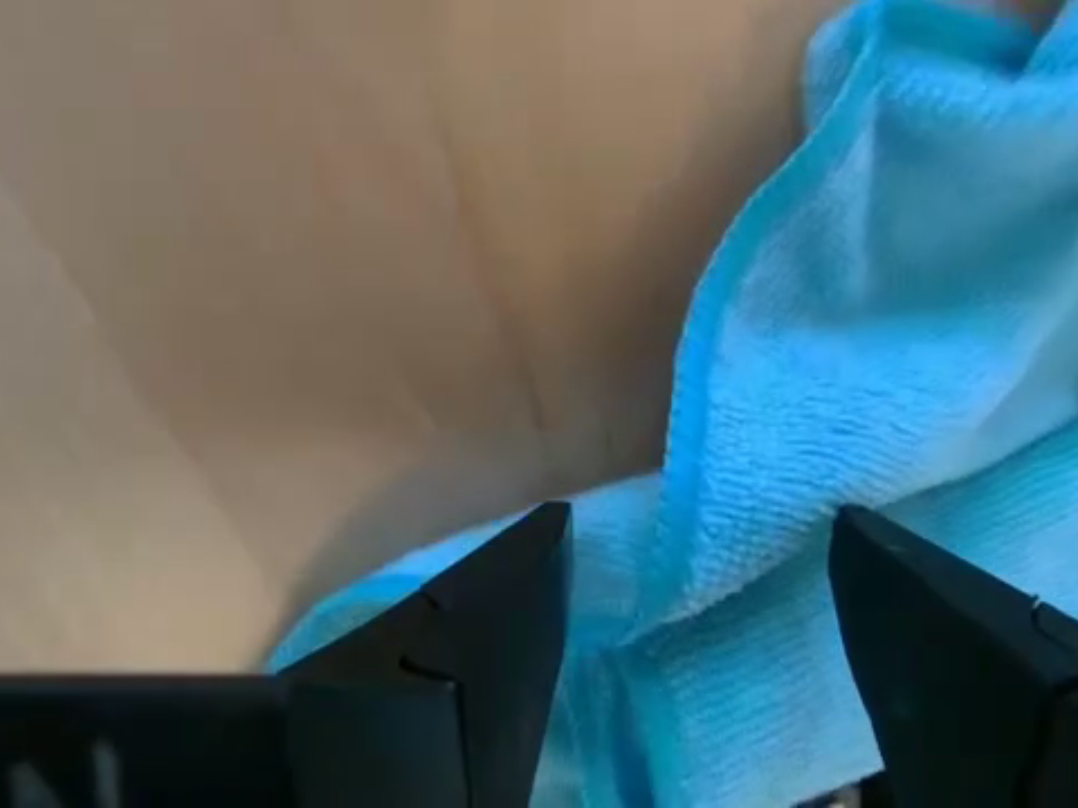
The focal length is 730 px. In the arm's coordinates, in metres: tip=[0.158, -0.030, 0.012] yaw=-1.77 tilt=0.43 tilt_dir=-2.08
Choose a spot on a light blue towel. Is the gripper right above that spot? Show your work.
Light blue towel: pixel (1018, 346)
Where the gripper would land: (709, 539)
Gap right in the image ≈ 0.064 m
Gap up in the image ≈ 0.019 m
Image right, in the arm's axes = (cos(yaw), sin(yaw)) = (cos(-1.77), sin(-1.77)) = (-0.198, -0.980)
Image up, in the arm's axes = (-sin(yaw), cos(yaw)) = (0.980, -0.198)
Move = gap right × image right + gap up × image up = 0.064 × (-0.198, -0.980) + 0.019 × (0.980, -0.198) = (0.006, -0.066) m
Goal = tip + move = (0.158, -0.030) + (0.006, -0.066) = (0.164, -0.096) m
Distance to move = √(0.006² + (-0.066)²) = 0.066 m
Lined up (within 0.02 m)? 0.066 ≥ 0.02, so no
